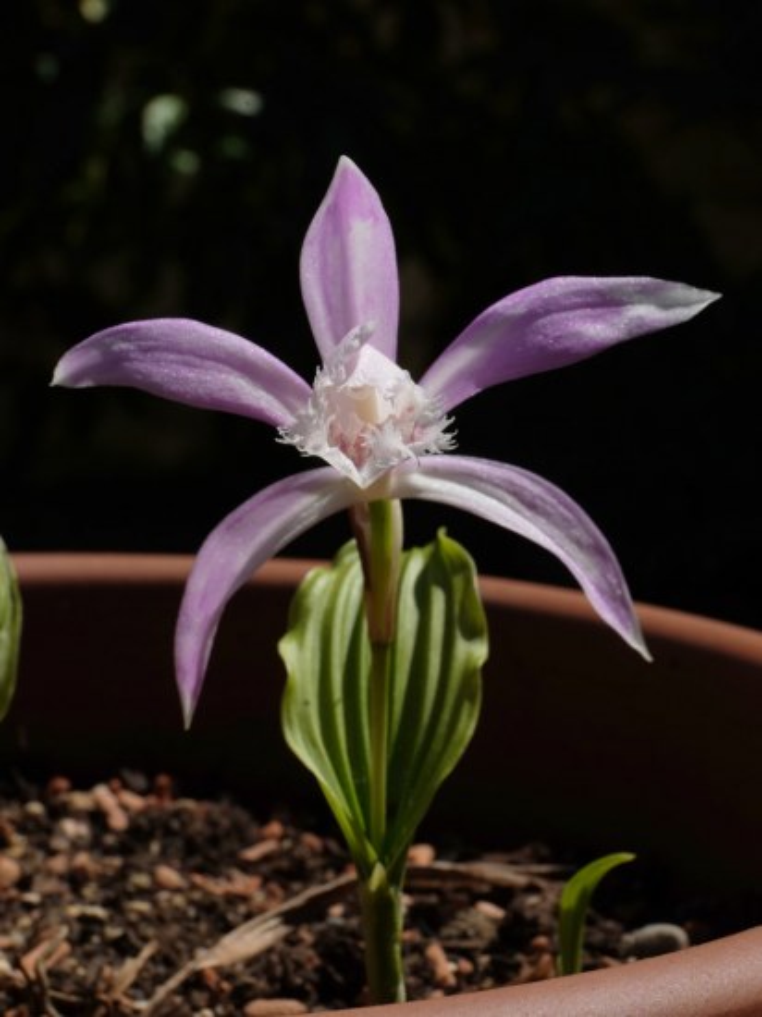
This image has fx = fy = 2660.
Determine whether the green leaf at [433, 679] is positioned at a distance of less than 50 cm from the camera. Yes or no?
Yes
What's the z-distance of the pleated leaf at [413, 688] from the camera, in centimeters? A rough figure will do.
35 cm
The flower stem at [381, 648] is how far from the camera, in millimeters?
319 mm
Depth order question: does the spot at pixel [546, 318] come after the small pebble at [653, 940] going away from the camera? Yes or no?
No
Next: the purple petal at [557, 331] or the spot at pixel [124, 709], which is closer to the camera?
The purple petal at [557, 331]
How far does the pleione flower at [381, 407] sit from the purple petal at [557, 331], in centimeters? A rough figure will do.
2 cm
